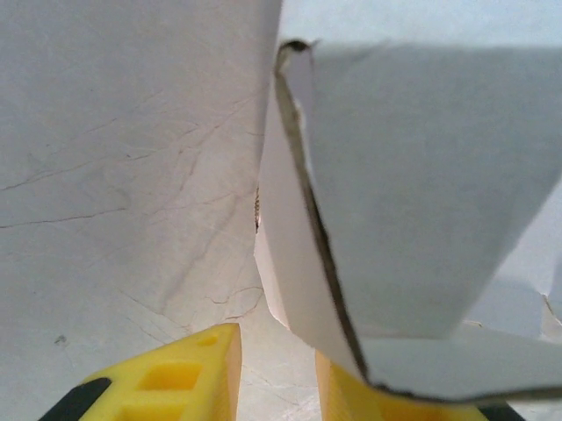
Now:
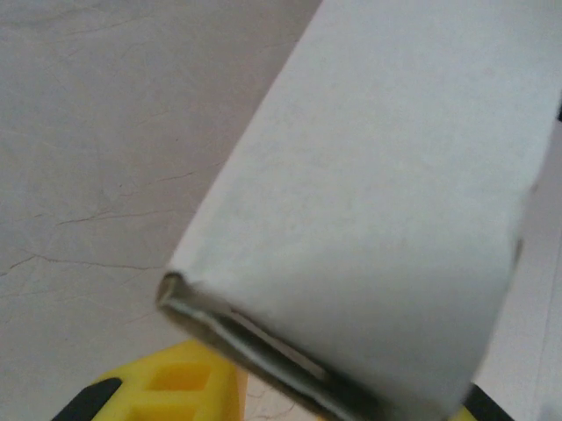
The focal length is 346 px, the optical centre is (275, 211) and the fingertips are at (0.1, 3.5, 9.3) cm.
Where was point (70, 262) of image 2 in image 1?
[18, 225]
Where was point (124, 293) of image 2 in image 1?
[79, 241]
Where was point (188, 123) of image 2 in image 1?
[98, 72]
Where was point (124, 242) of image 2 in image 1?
[65, 196]
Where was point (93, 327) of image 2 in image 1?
[58, 277]
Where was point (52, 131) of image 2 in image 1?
out of view
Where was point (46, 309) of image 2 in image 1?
[8, 271]
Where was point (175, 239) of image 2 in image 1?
[116, 183]
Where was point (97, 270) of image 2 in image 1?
[47, 227]
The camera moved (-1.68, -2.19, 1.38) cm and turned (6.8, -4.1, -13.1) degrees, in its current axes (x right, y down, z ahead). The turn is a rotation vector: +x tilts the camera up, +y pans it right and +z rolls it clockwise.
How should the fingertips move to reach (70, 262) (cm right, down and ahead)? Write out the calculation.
Same point in image 1: (18, 225)
Lens distortion: small
With the camera's turn undone = (18, 225) rotated by (-6.8, 4.1, 13.1) degrees = (53, 211)
Parallax in y = 211 − 262 = -51 px
Pixels from centre = 211 − 211 = 0 px
Depth = (focal length × move down − pixels from centre × move ahead) ÷ parallax = (346 × (-2.19) − 0 × 1.38) ÷ (-51) = (-757.74 − 0) ÷ (-51) = -757.74 ÷ (-51) = 14.9 cm
Right of the camera = (x − centre x) × depth ÷ focal length = (70 − 275) × 14.9 ÷ 346 = -8.8 cm
Down from the camera = (y − centre y) × depth ÷ focal length = (262 − 211) × 14.9 ÷ 346 = 2.2 cm
From the fingertips = (right, down, depth) − fingertips = (-8.8, 2.2, 14.9) − (0.1, 3.5, 9.3) = (-8.9, -1.3, 5.6) cm
Would closing now pinch that exact spot? no
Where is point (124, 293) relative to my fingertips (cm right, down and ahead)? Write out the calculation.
Same point in image 1: (79, 241)
Lens distortion: small
With the camera's turn undone = (79, 241) rotated by (-6.8, 4.1, 13.1) degrees = (102, 239)
Parallax in y = 239 − 293 = -54 px
Pixels from centre = 239 − 211 = 28 px
Depth = (focal length × move down − pixels from centre × move ahead) ÷ parallax = (346 × (-2.19) − 28 × 1.38) ÷ (-54) = (-757.74 − 38.64) ÷ (-54) = -796.38 ÷ (-54) = 14.7 cm
Right of the camera = (x − centre x) × depth ÷ focal length = (124 − 275) × 14.7 ÷ 346 = -6.4 cm
Down from the camera = (y − centre y) × depth ÷ focal length = (293 − 211) × 14.7 ÷ 346 = 3.5 cm
From the fingertips = (right, down, depth) − fingertips = (-6.4, 3.5, 14.7) − (0.1, 3.5, 9.3) = (-6.5, 0.0, 5.4) cm
Would closing now pinch that exact spot? no
